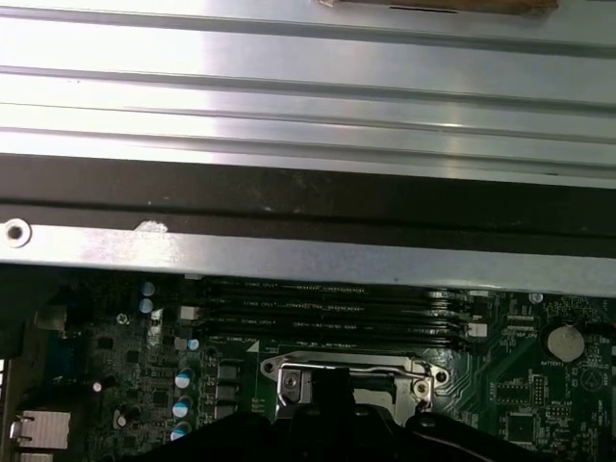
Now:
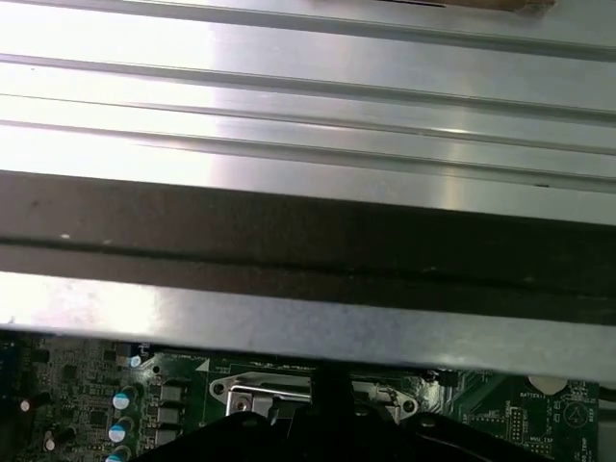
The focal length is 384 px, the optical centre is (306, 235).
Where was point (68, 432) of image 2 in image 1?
[134, 411]
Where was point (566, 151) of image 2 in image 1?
[571, 141]
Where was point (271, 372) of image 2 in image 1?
[317, 351]
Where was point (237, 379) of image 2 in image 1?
[285, 358]
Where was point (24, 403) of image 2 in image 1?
[96, 385]
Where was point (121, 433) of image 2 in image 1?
[184, 409]
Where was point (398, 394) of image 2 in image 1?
[432, 365]
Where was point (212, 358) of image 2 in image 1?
[261, 340]
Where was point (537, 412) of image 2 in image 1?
[557, 378]
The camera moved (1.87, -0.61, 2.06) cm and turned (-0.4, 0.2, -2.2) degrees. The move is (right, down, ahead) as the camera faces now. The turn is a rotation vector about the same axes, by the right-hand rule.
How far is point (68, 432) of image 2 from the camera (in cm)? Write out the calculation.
Match in image 1: (134, 411)
Lens distortion: small
Corrected for the turn = (134, 411) rotated by (0.4, -0.2, 2.2) degrees = (126, 401)
Disparity in x = 126 - 68 = 58 px
Pixels from centre = 126 - 306 = -180 px
Depth = (focal length · move right - pixels from centre · move ahead) / disparity = (384 · 1.87 - (-180) · 2.06) / 58 = (718.08 - (-370.8)) / 58 = 1088.88 / 58 = 18.8 cm
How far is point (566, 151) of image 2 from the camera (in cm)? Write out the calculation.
Match in image 1: (571, 141)
Lens distortion: small
Corrected for the turn = (571, 141) rotated by (0.4, -0.2, 2.2) degrees = (573, 149)
Disparity in x = 573 - 566 = 7 px, too small to triangulate
Depth by eye ≈ 22.4 cm
